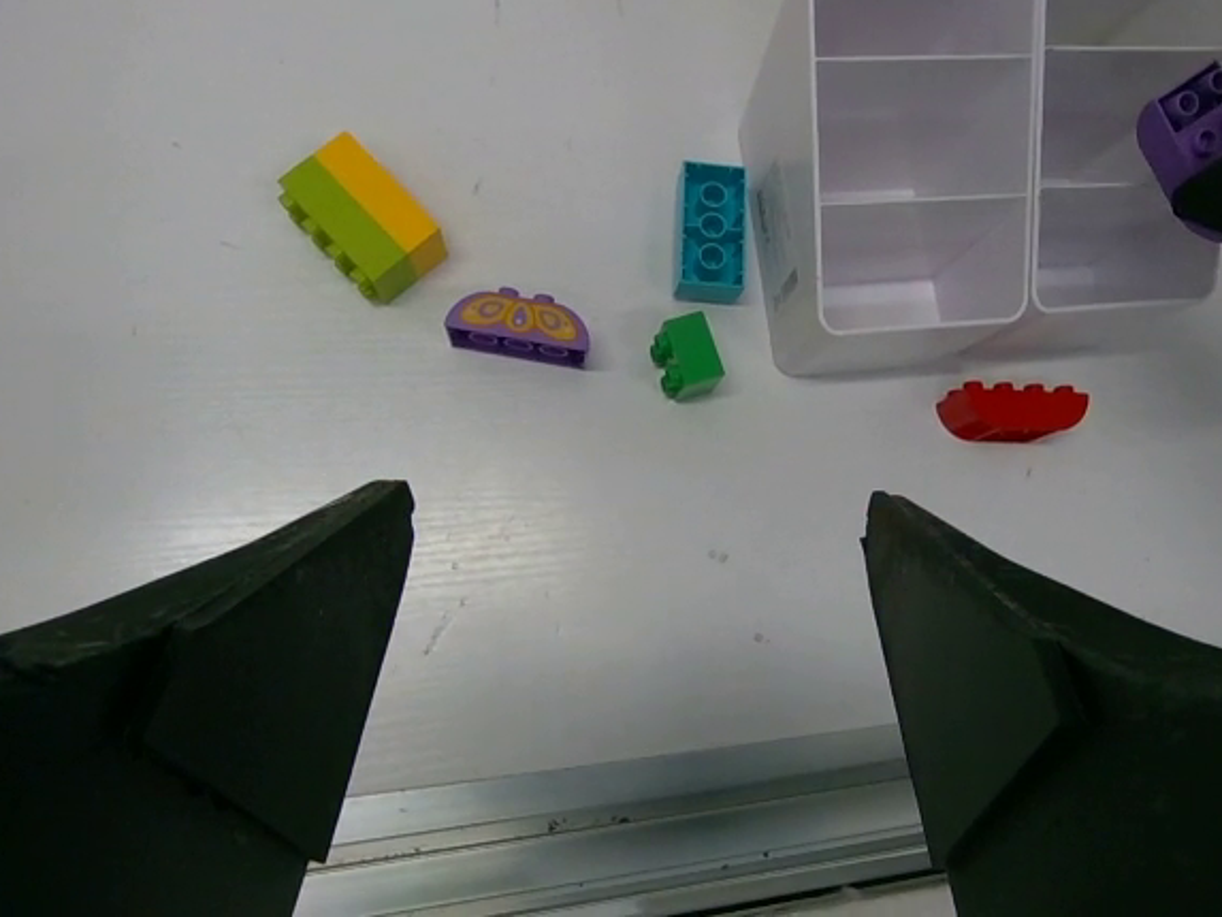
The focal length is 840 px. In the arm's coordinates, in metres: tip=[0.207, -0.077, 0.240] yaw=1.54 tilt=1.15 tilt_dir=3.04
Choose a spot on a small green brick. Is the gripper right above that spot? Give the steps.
Small green brick: at (683, 350)
Going straight down, the gripper lands at: (570, 583)
Gap right in the image ≈ 0.044 m
Gap up in the image ≈ 0.100 m
Image right, in the arm's axes = (cos(yaw), sin(yaw)) = (cos(1.54), sin(1.54)) = (0.031, 1.000)
Image up, in the arm's axes = (-sin(yaw), cos(yaw)) = (-1.000, 0.031)
Move = gap right × image right + gap up × image up = 0.044 × (0.031, 1.000) + 0.100 × (-1.000, 0.031) = (-0.099, 0.047) m
New position = tip + move = (0.207, -0.077) + (-0.099, 0.047) = (0.108, -0.030) m
Distance to move = √((-0.099)² + 0.047²) = 0.110 m
Lined up (within 0.02 m)? 0.110 ≥ 0.02, so no
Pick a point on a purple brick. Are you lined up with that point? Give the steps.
Purple brick: at (500, 320)
Going straight down, the gripper lands at: (570, 583)
Gap right in the image ≈ -0.036 m
Gap up in the image ≈ 0.108 m
Image right, in the arm's axes = (cos(yaw), sin(yaw)) = (cos(1.54), sin(1.54)) = (0.031, 1.000)
Image up, in the arm's axes = (-sin(yaw), cos(yaw)) = (-1.000, 0.031)
Move = gap right × image right + gap up × image up = -0.036 × (0.031, 1.000) + 0.108 × (-1.000, 0.031) = (-0.109, -0.033) m
New position = tip + move = (0.207, -0.077) + (-0.109, -0.033) = (0.098, -0.110) m
Distance to move = √((-0.109)² + (-0.033)²) = 0.114 m
Lined up (within 0.02 m)? 0.114 ≥ 0.02, so no
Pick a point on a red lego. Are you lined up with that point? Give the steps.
Red lego: at (977, 414)
Going straight down, the gripper lands at: (570, 583)
Gap right in the image ≈ 0.183 m
Gap up in the image ≈ 0.078 m
Image right, in the arm's axes = (cos(yaw), sin(yaw)) = (cos(1.54), sin(1.54)) = (0.031, 1.000)
Image up, in the arm's axes = (-sin(yaw), cos(yaw)) = (-1.000, 0.031)
Move = gap right × image right + gap up × image up = 0.183 × (0.031, 1.000) + 0.078 × (-1.000, 0.031) = (-0.072, 0.185) m
New position = tip + move = (0.207, -0.077) + (-0.072, 0.185) = (0.135, 0.108) m
Distance to move = √((-0.072)² + 0.185²) = 0.199 m
Lined up (within 0.02 m)? 0.199 ≥ 0.02, so no
